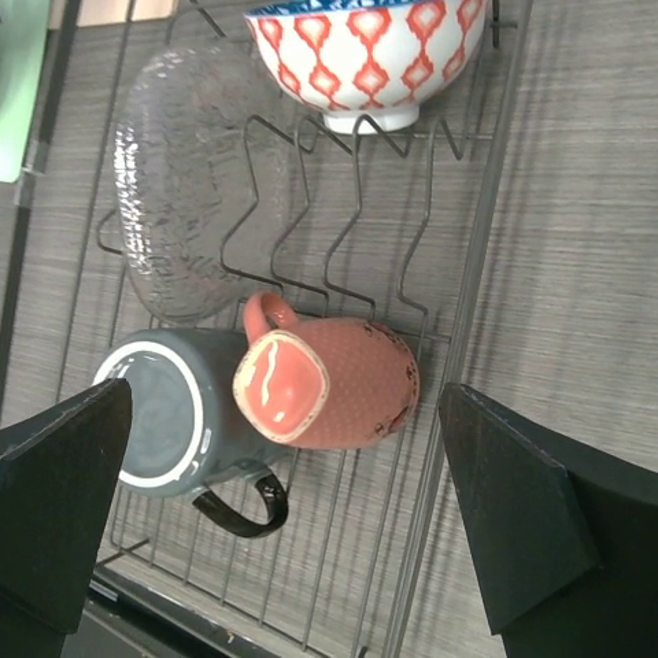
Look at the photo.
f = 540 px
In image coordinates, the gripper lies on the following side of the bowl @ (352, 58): left.
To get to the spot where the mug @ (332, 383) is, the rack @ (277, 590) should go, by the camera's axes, 2.6 cm to the right, 14.6 cm up and 12.7 cm back.
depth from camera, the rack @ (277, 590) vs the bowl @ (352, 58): farther
